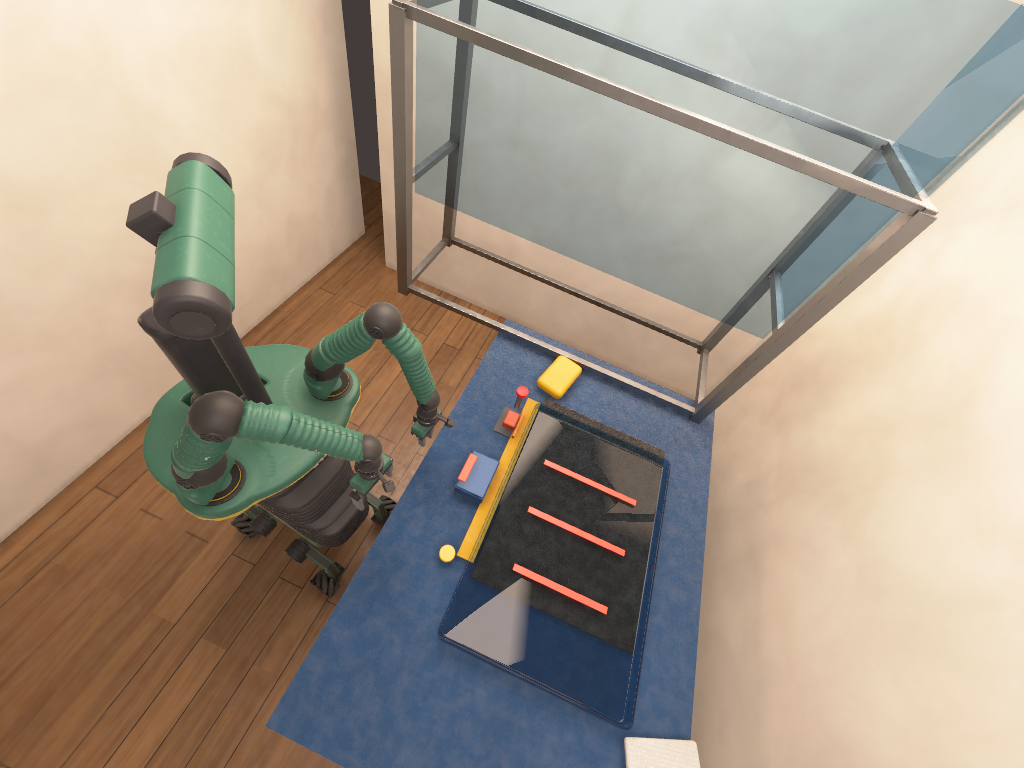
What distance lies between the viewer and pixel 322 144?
242.3 cm

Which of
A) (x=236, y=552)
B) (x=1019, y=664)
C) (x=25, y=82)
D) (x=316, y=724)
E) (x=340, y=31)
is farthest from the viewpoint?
(x=340, y=31)

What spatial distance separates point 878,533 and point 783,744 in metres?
0.70

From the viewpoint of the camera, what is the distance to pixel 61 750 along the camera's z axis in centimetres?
138.9

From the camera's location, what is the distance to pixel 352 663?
1115 millimetres

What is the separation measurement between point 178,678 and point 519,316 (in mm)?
2529

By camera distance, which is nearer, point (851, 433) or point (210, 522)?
point (851, 433)

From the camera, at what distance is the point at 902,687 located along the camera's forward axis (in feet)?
3.27

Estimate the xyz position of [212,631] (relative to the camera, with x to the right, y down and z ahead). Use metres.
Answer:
(-1.224, 1.011, 1.649)

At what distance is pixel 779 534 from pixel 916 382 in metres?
0.72

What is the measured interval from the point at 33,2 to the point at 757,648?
121.43 inches

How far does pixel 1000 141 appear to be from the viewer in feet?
4.61

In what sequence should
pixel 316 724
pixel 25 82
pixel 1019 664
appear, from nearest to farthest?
pixel 1019 664
pixel 316 724
pixel 25 82

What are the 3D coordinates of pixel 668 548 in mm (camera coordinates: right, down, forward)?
(578, 607, 1489)

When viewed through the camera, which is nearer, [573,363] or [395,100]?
[395,100]

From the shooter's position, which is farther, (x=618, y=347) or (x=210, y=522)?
(x=618, y=347)

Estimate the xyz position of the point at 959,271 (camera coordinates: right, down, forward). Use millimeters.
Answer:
(1487, -374, 1341)

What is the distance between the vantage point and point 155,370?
6.596 ft

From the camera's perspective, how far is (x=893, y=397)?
137.7 cm

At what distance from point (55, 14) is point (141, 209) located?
51.07 inches

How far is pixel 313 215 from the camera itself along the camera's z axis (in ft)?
8.55

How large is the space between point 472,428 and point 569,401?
45.9 centimetres

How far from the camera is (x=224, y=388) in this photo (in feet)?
3.69
